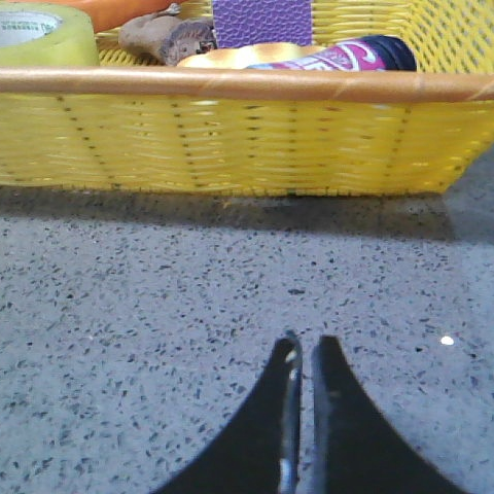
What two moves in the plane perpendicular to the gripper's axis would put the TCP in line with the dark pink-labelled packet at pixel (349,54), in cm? 2.4 cm to the right, then 6.8 cm up.
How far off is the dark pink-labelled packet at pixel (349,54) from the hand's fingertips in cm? 16.4 cm.
